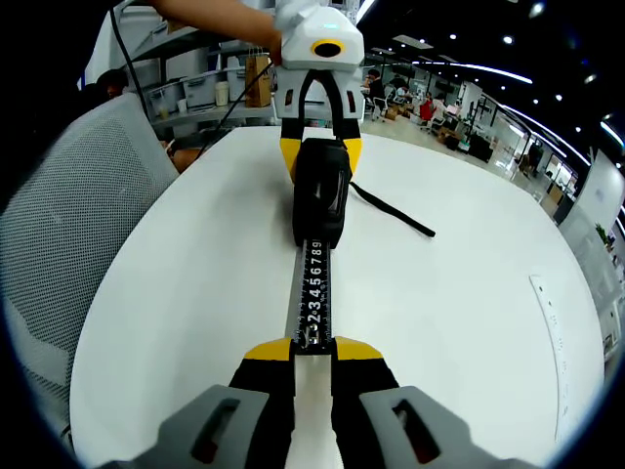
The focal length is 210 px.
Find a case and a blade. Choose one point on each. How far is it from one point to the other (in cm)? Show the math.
Case: pixel (322, 201), depth ≈ 16.3 cm
Blade: pixel (312, 289), depth ≈ 14.6 cm
Gap in the image plane ≈ 6.7 cm
Depth gap = 16.3 - 14.6 = 1.7 cm
Distance = √(gap in the image plane² + depth gap²) = √(6.7² + 1.7²) = 6.9 cm
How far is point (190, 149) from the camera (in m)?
0.847
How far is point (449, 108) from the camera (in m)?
3.644
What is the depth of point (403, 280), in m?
0.180
